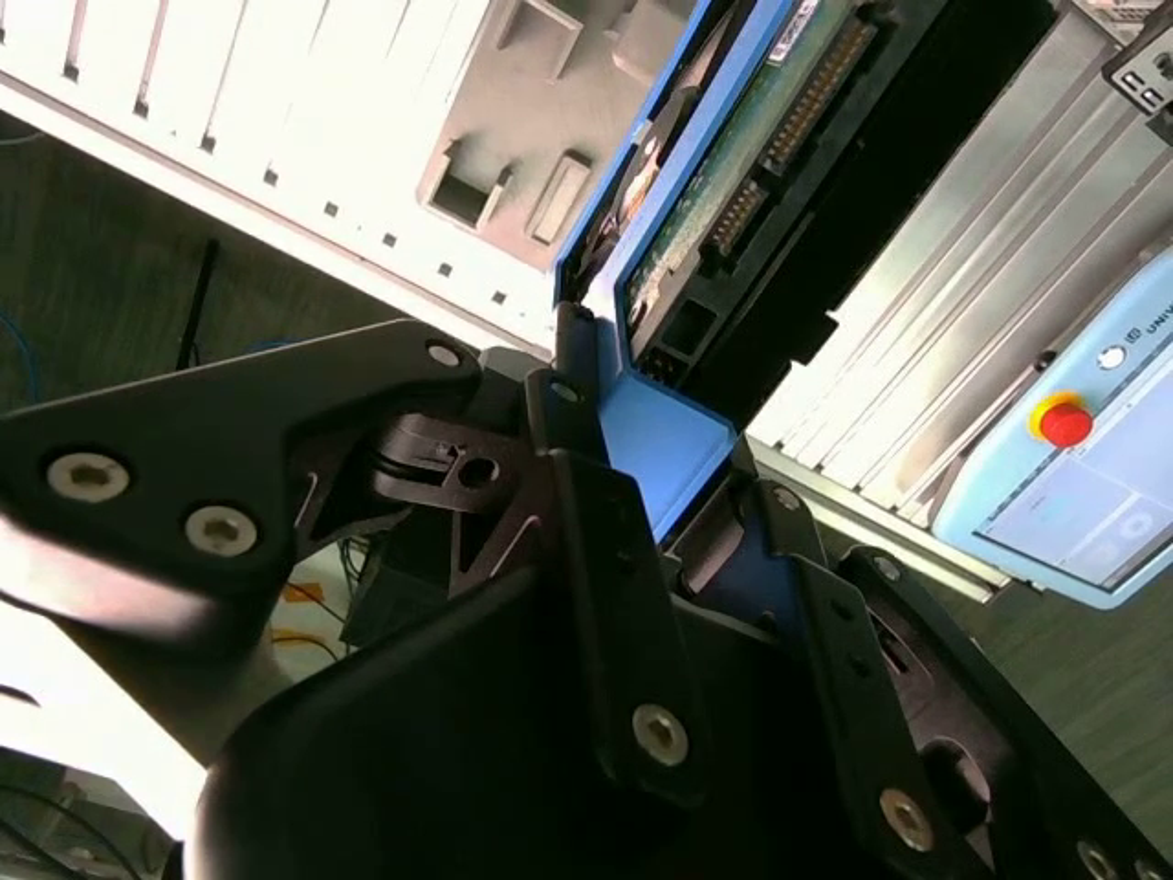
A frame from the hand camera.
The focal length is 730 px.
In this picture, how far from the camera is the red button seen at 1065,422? 18.7 in.
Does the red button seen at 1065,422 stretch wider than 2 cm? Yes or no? Yes.
